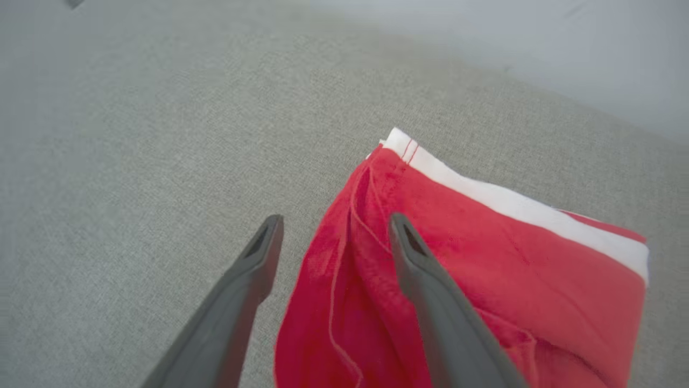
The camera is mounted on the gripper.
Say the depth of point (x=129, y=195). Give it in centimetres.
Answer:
around 19.5 cm
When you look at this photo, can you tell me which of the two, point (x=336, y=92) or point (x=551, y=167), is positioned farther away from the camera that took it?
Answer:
point (x=336, y=92)
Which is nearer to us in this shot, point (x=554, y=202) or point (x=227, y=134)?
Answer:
point (x=554, y=202)
